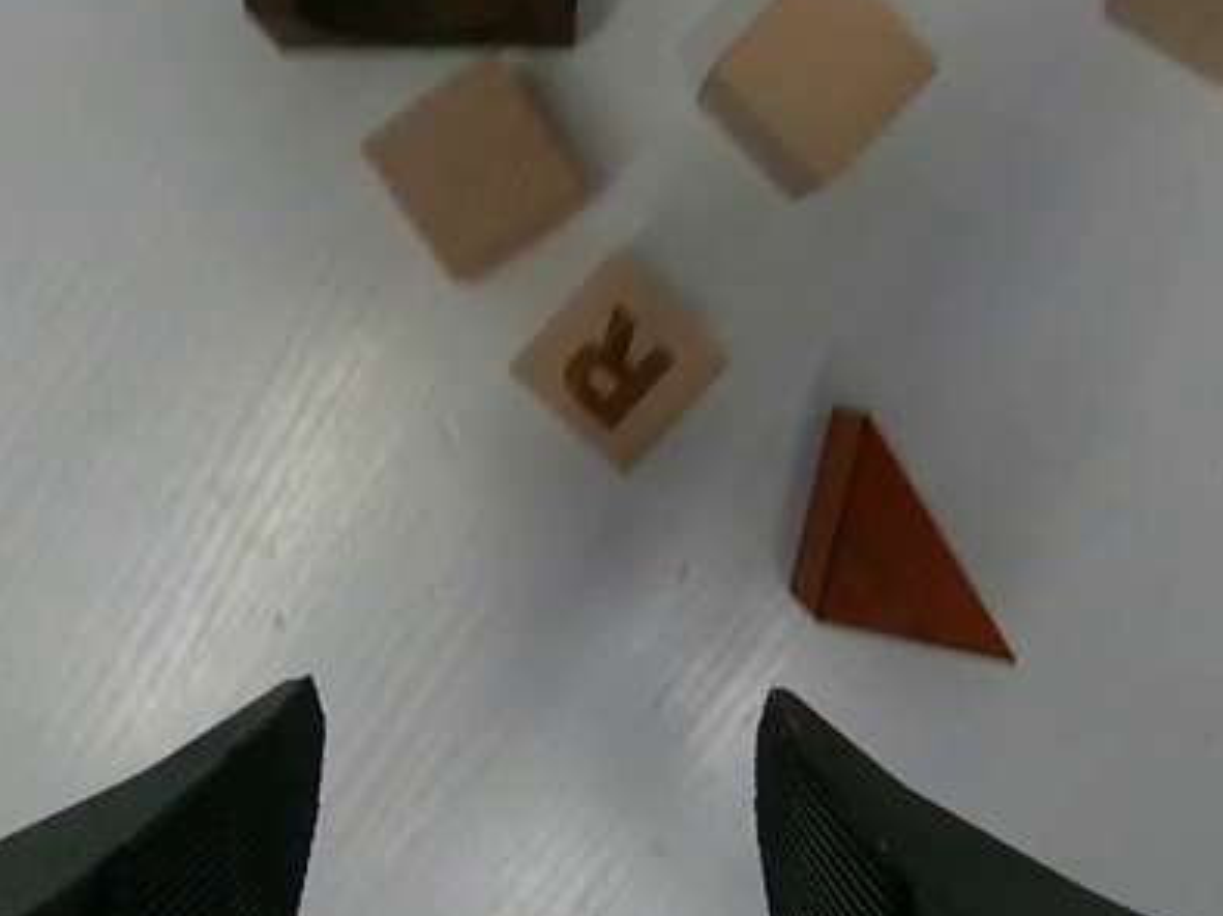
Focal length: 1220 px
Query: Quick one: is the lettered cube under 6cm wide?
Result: yes
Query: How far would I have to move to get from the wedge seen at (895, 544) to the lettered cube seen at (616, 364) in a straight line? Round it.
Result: 6cm
